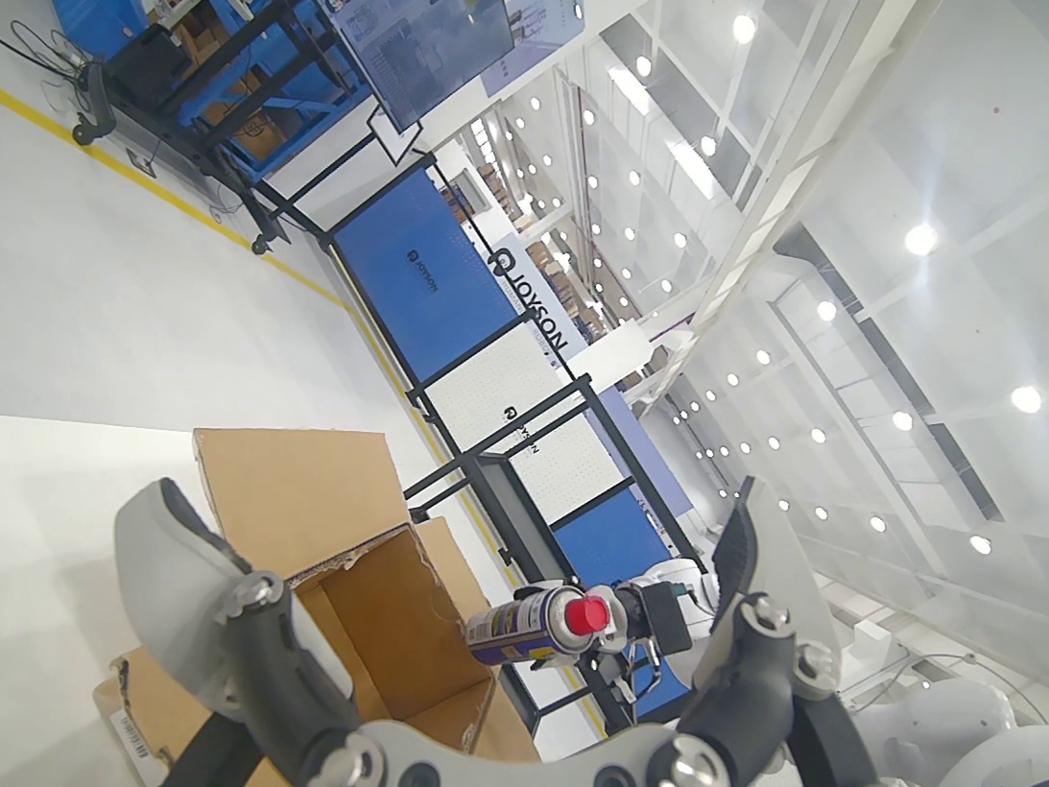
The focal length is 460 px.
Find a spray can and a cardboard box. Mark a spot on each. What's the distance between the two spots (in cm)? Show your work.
Spray can: at (557, 622), depth ~ 42.7 cm
Cardboard box: at (313, 506), depth ~ 39.6 cm
Difference in the image plane ~ 24.1 cm
Depth difference = 42.7 - 39.6 = 3.1 cm
Straight-line distance = sqrt(difference in the image plane**2 + depth difference**2) = sqrt(24.1**2 + 3.1**2) = 24.3 cm
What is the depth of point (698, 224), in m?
4.975
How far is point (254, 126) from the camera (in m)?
2.631
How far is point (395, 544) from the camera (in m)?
0.590
